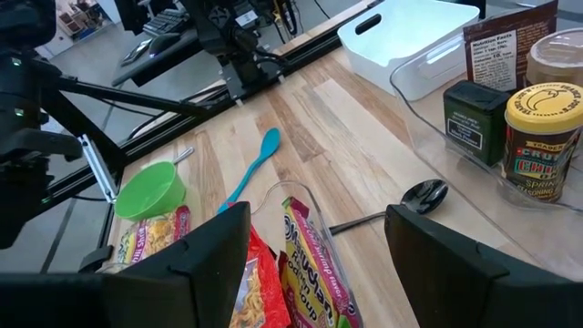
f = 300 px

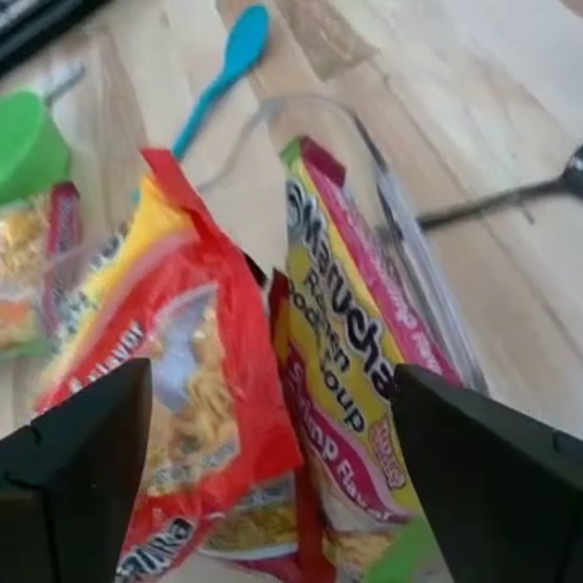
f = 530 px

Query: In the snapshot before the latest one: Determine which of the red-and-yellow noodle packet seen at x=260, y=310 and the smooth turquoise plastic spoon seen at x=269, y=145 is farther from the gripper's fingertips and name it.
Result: smooth turquoise plastic spoon
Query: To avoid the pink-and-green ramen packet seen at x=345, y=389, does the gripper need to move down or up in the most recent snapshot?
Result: up
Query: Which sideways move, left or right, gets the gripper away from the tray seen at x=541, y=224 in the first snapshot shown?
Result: left
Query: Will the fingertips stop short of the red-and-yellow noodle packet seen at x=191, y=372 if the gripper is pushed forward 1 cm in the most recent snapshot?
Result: yes
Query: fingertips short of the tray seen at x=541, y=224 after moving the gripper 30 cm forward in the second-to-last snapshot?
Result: no
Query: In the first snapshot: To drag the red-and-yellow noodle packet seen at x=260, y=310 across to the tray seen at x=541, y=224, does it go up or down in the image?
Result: up
